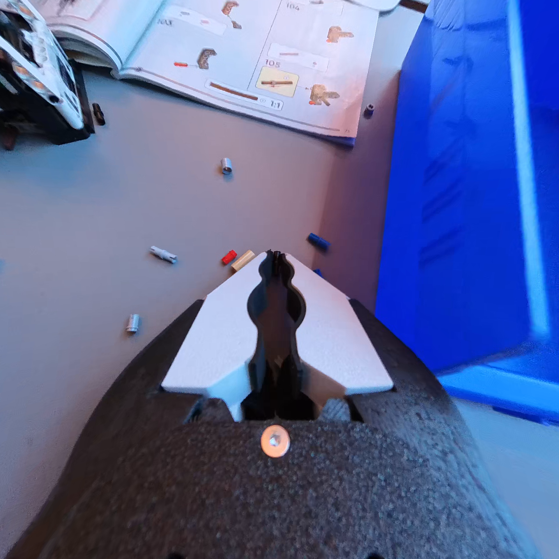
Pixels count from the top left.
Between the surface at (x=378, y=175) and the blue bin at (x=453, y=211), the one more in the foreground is the blue bin at (x=453, y=211).
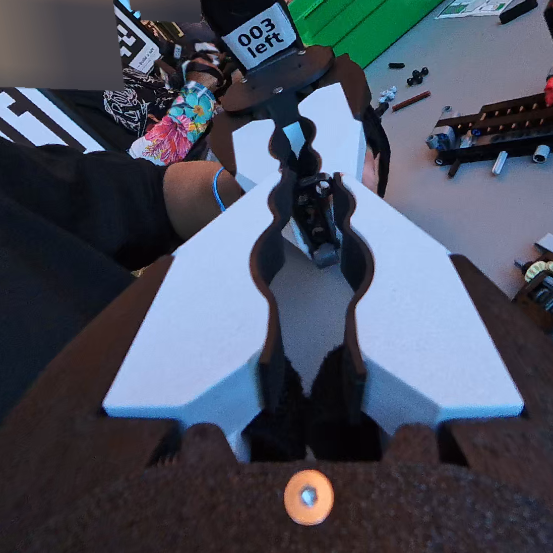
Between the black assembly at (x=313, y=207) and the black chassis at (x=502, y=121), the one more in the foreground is the black assembly.
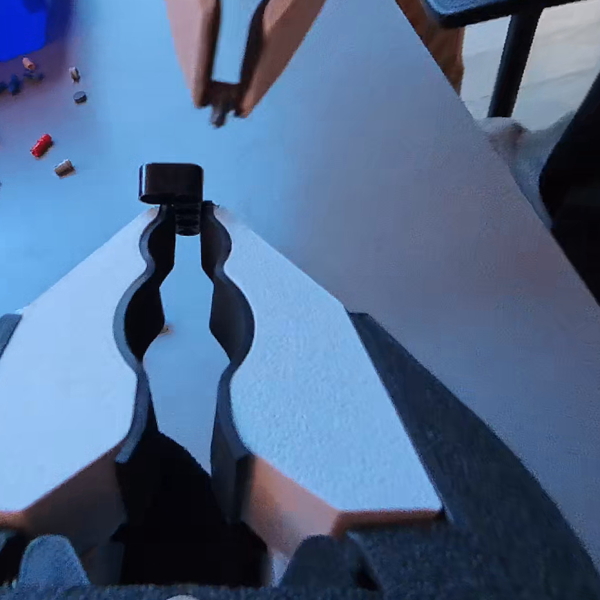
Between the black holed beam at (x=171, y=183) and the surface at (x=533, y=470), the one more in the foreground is the black holed beam at (x=171, y=183).
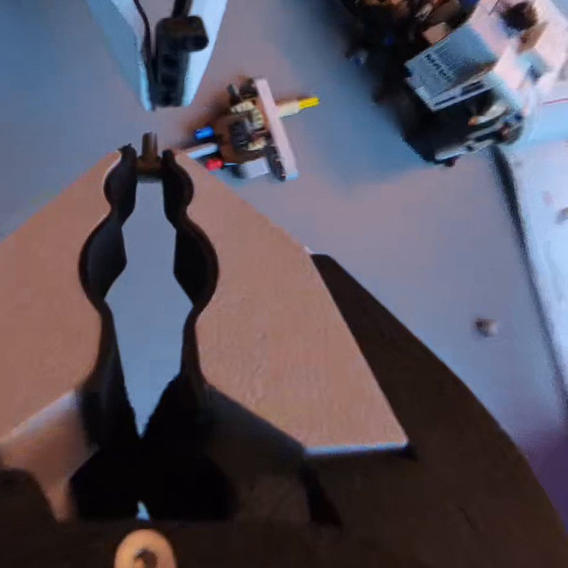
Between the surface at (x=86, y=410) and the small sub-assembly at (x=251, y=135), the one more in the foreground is the surface at (x=86, y=410).
